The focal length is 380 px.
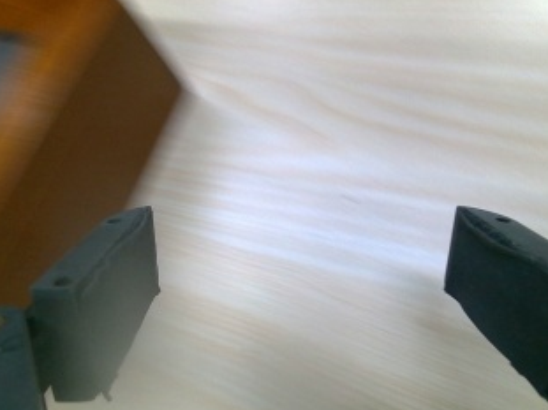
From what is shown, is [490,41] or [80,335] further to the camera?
[490,41]

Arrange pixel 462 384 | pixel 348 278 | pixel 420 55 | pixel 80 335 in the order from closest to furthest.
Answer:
pixel 80 335
pixel 462 384
pixel 348 278
pixel 420 55

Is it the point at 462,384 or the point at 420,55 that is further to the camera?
the point at 420,55

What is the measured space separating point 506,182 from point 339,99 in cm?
7.1

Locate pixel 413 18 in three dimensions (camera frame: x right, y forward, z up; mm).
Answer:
(60, 166, 81)

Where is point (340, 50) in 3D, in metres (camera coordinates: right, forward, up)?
(0.030, 0.170, 0.069)

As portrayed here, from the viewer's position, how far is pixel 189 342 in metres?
0.145

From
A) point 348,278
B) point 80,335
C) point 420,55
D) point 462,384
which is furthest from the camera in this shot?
point 420,55

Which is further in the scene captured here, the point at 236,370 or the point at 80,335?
the point at 236,370

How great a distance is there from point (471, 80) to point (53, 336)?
0.161 m

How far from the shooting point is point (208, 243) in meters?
0.157

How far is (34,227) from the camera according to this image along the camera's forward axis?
0.129 m

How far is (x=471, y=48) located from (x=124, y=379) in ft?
0.624

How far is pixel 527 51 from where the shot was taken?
14.9 centimetres

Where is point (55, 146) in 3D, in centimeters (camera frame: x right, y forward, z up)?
(-7.5, 12.9, 2.0)

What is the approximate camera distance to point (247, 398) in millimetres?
133

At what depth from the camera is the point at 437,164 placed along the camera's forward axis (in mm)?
144

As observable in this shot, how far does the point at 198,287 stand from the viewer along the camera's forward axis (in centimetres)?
15.1

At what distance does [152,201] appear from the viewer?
0.171 meters

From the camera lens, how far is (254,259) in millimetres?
150

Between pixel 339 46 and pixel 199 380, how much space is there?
150 mm

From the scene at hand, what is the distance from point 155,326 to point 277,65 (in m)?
0.125
